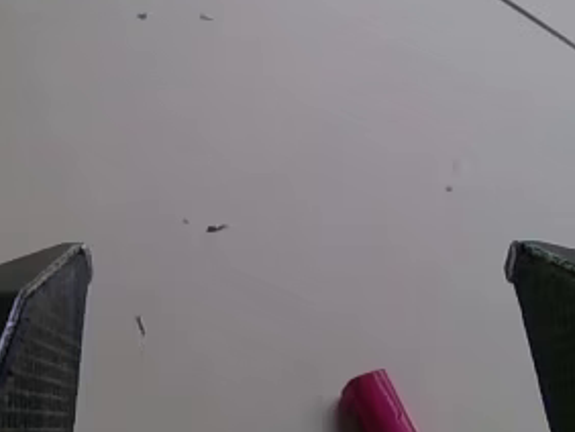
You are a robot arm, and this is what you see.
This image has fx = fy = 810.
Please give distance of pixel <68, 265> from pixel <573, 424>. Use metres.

0.058 metres

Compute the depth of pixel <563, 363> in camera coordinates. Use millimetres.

93 millimetres

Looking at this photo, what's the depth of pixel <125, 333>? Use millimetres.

188 millimetres

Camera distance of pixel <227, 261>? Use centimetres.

20.8 centimetres

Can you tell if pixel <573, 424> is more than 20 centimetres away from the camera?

no

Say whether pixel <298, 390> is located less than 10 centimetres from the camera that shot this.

no

